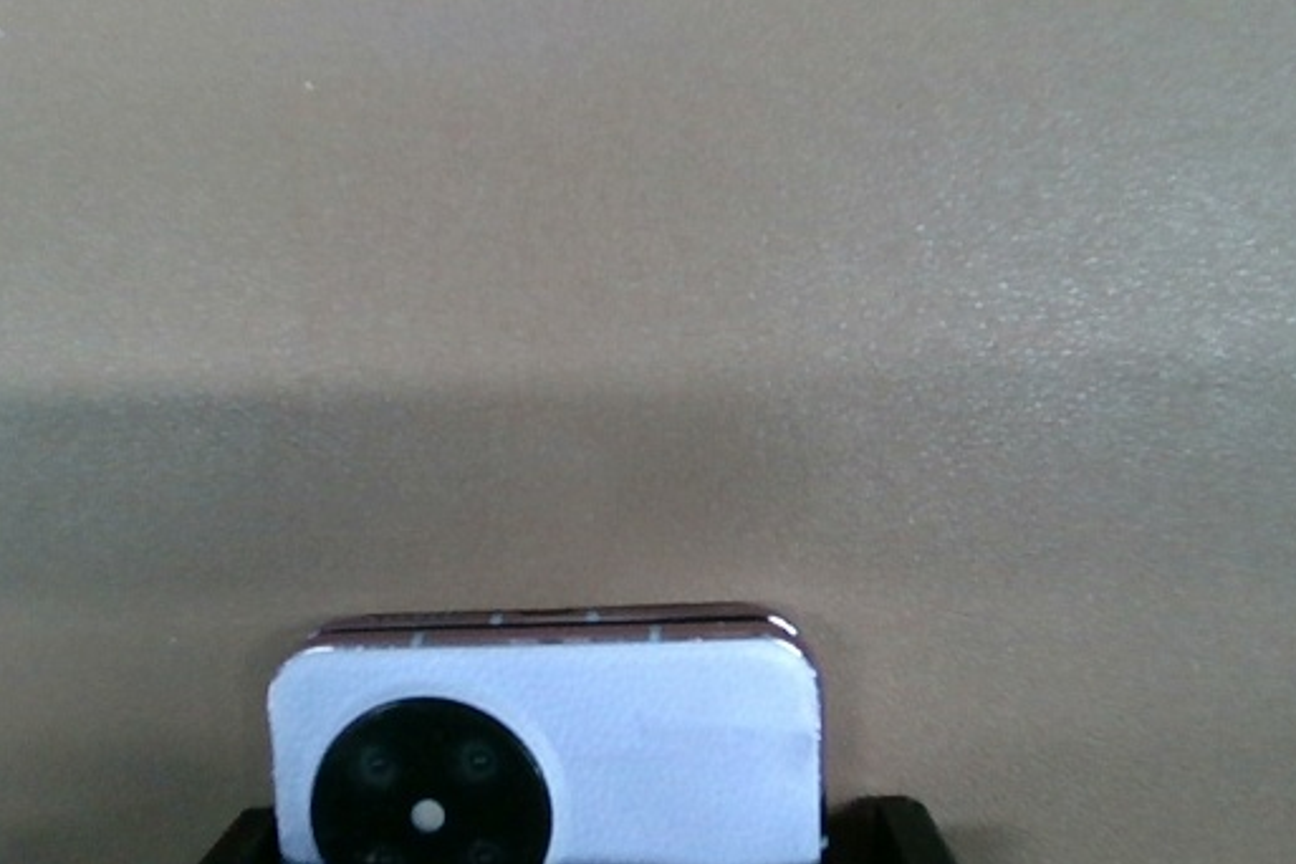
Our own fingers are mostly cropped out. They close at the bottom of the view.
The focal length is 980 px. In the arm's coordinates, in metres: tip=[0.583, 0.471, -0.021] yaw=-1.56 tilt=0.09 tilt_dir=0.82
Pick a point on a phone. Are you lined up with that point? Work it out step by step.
Phone: at (549, 855)
Where the gripper would land: (585, 822)
Offset right in the picture ≈ 0.000 m
Offset up in the picture ≈ 0.010 m (measured parallel to the ground, though from here the point appears below the landing spot)
Picture right, in the arm's axes = (cos(yaw), sin(yaw)) = (cos(-1.56), sin(-1.56)) = (0.011, -1.000)
Picture up, in the arm's axes = (-sin(yaw), cos(yaw)) = (1.000, 0.011)
Move = offset right × picture right + offset up × picture up = 0.000 × (0.011, -1.000) + 0.010 × (1.000, 0.011) = (0.010, 0.000) m
Goal = tip + move = (0.583, 0.471) + (0.010, 0.000) = (0.593, 0.471) m
Length of the move = √(0.010² + 0.000²) = 0.010 m
Lined up (within 0.02 m)? 0.010 < 0.02, so yes
